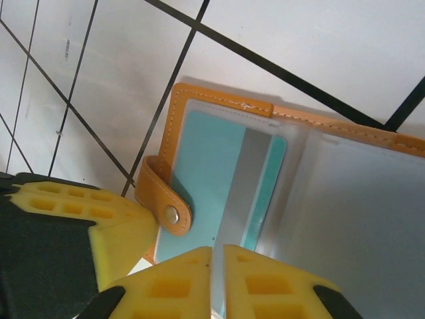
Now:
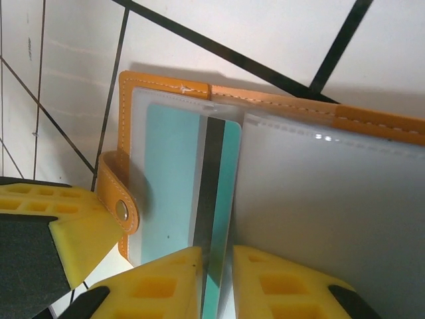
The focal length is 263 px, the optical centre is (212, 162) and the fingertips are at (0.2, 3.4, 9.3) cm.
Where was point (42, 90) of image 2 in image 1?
[75, 91]
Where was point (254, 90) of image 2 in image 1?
[315, 114]
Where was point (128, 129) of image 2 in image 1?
[175, 136]
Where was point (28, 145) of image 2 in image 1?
[47, 143]
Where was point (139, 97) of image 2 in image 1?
[193, 108]
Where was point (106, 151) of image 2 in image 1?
[148, 155]
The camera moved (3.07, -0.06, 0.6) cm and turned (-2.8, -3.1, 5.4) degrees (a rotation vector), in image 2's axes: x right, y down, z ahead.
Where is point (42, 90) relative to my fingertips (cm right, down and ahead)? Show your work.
In image 1: (75, 91)
Lens distortion: small
With the camera's turn undone = (75, 91) rotated by (2.8, 3.1, -5.4) degrees = (84, 92)
Disparity in x = 84 − 42 = 42 px
Pixels from centre = 84 − 212 = -128 px
Depth = (focal length × move right − pixels from centre × move ahead) ÷ disparity = (263 × 3.07 − (-128) × 0.6) ÷ 42 = (807.41 − (-76.8)) ÷ 42 = 884.21 ÷ 42 = 21.1 cm
Right of the camera ≈ -13.9 cm
Down from the camera ≈ -5.8 cm
From the fingertips = (right, down, depth) − fingertips = (-13.9, -5.8, 21.1) − (0.2, 3.4, 9.3) = (-14.1, -9.2, 11.8) cm
Is that point where the fingertips would close? no
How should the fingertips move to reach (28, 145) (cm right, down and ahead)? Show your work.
In image 1: (47, 143)
Lens distortion: small
With the camera's turn undone = (47, 143) rotated by (2.8, 3.1, -5.4) degrees = (64, 145)
Disparity in x = 64 − 28 = 36 px
Pixels from centre = 64 − 212 = -148 px
Depth = (focal length × move right − pixels from centre × move ahead) ÷ disparity = (263 × 3.07 − (-148) × 0.6) ÷ 36 = (807.41 − (-88.8)) ÷ 36 = 896.21 ÷ 36 = 24.9 cm
Right of the camera ≈ -17.6 cm
Down from the camera ≈ -1.6 cm
From the fingertips = (right, down, depth) − fingertips = (-17.6, -1.6, 24.9) − (0.2, 3.4, 9.3) = (-17.8, -5.0, 15.6) cm
Is that point where the fingertips would close? no
